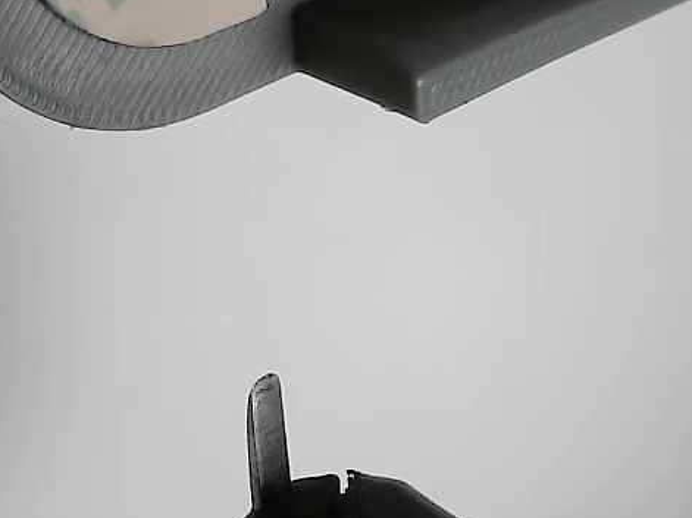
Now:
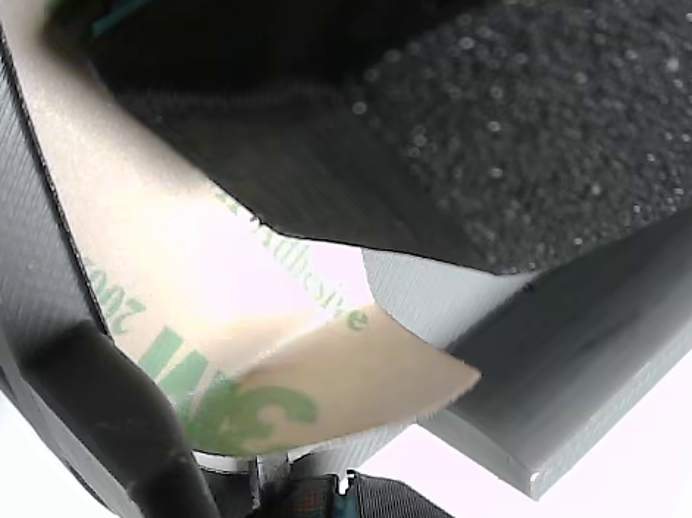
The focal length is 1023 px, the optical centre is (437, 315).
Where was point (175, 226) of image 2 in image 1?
out of view
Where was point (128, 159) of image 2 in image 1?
out of view
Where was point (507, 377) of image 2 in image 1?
[398, 7]
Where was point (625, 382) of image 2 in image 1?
[530, 25]
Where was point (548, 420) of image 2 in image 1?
[441, 37]
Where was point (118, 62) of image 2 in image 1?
out of view
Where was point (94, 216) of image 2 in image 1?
out of view
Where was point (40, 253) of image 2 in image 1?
out of view
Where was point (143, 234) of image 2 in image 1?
out of view
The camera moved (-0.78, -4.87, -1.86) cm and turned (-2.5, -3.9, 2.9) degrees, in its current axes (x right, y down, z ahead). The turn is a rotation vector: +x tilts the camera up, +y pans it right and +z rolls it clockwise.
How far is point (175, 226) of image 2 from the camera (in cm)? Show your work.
Same point in image 1: out of view, so can't triangulate
Depth ≈ 9.1 cm
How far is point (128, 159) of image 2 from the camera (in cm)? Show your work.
Same point in image 1: out of view, so can't triangulate
Depth ≈ 8.4 cm
